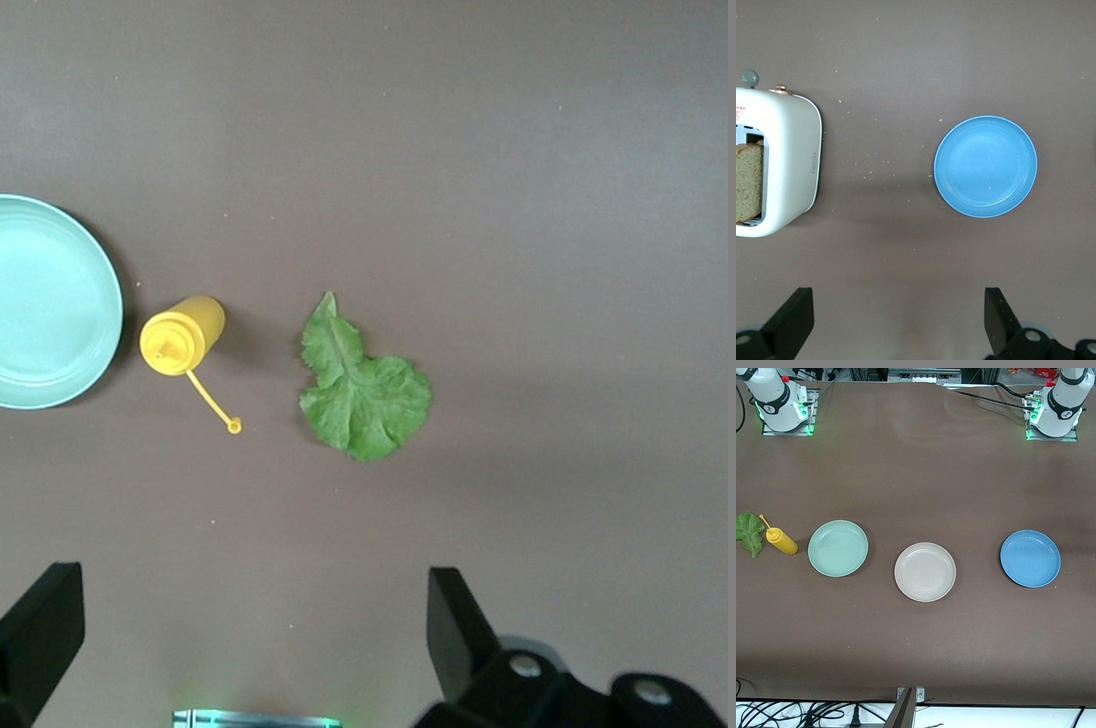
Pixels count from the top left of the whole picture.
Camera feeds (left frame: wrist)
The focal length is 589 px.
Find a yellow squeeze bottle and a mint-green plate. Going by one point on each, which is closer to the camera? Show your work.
Yellow squeeze bottle: pixel (182, 335), depth ~ 41.6 cm
Mint-green plate: pixel (13, 300), depth ~ 55.6 cm
Compare the depths: 41.6 < 55.6
Answer: yellow squeeze bottle
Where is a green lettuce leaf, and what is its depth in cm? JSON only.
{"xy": [363, 395], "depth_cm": 57.4}
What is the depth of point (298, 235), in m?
0.547
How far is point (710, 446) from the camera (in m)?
0.596
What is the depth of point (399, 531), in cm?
61.9
